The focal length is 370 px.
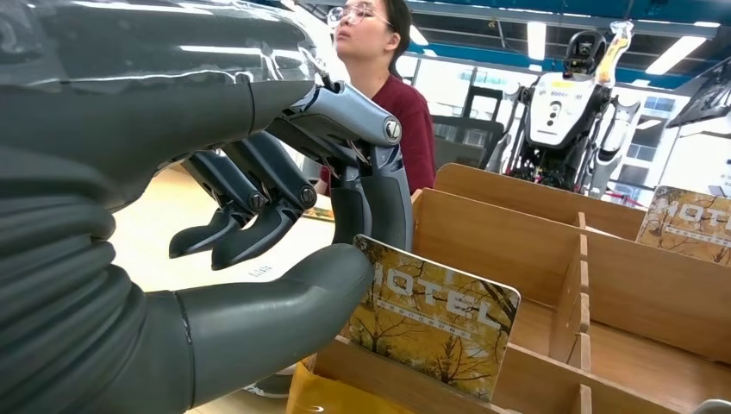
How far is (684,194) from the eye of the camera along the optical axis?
0.569 ft

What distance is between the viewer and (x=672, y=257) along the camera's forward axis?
178mm

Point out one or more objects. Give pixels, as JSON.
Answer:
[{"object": "hotel key card", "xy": [435, 315]}]
